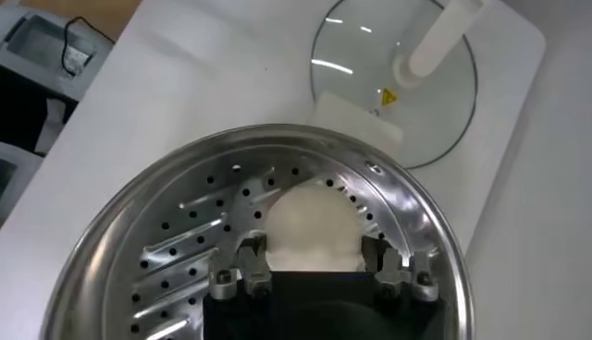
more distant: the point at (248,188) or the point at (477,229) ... the point at (477,229)
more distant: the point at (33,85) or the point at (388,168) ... the point at (33,85)
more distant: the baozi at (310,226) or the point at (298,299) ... the baozi at (310,226)
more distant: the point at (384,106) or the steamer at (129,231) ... the point at (384,106)
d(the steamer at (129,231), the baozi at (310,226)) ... 0.142 metres
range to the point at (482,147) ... 0.519 metres
